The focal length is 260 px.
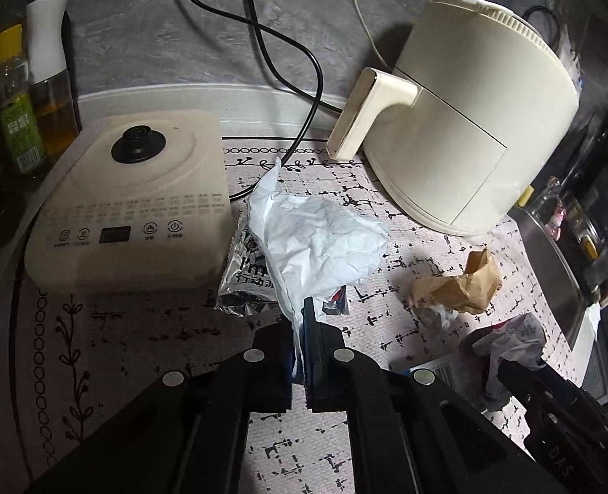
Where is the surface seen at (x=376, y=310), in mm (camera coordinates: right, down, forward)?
(58, 51, 199)

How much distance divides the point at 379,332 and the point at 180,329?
14.5 cm

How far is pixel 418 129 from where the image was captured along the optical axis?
0.749ft

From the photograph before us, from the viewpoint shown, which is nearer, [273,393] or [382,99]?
[273,393]

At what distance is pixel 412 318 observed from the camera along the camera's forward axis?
0.20 meters

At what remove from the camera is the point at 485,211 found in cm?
24.5

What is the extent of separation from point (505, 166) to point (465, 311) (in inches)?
6.05

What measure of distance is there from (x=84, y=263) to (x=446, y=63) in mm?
340

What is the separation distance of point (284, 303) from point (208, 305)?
0.09 meters

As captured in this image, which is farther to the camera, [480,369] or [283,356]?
[480,369]

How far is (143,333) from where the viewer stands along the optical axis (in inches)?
5.46

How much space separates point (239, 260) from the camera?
144 millimetres

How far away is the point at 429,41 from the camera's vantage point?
0.18 m

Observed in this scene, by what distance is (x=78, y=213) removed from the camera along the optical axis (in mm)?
142

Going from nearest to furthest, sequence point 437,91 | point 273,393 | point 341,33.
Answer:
1. point 273,393
2. point 437,91
3. point 341,33

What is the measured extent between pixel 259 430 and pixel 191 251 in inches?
4.73

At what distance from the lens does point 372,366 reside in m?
0.07

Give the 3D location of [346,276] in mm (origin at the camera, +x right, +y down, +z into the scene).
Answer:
(20, 14, 121)

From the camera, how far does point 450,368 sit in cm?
15.6

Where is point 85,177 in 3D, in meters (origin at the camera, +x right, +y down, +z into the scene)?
(-0.192, -0.060, 0.161)

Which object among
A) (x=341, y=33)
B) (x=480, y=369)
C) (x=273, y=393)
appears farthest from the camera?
(x=341, y=33)

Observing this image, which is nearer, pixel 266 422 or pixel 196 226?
pixel 266 422

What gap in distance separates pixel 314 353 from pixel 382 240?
71 millimetres
